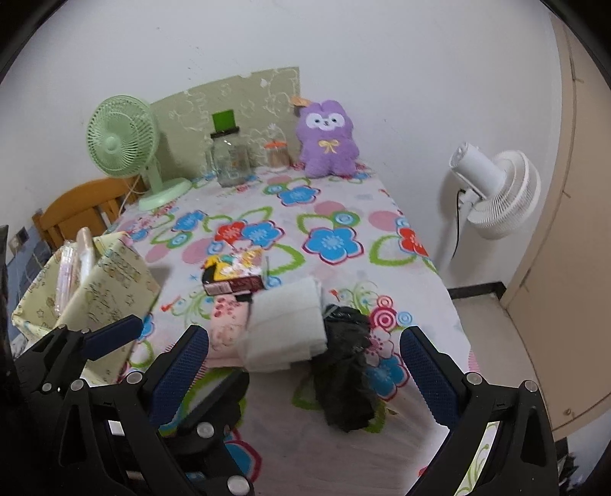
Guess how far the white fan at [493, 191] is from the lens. ~453 mm
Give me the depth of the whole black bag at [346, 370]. ~150 mm
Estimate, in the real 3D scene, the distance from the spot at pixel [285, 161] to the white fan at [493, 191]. ~564 mm
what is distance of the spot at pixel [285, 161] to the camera ~560 mm
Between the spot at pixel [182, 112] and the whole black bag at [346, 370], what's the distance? ~729 mm
